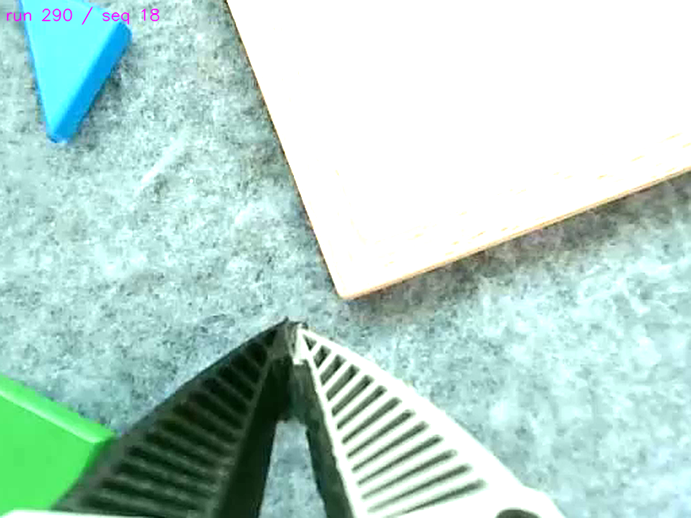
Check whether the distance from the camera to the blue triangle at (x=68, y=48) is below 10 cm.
No
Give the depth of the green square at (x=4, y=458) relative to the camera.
13.1 cm
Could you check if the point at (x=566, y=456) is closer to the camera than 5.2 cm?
No
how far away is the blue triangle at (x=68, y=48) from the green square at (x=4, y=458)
9.6 cm
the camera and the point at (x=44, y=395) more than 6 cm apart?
Yes
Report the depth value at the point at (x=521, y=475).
12.9 cm
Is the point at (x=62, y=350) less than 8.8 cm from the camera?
No
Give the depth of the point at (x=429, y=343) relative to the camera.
13.5 cm
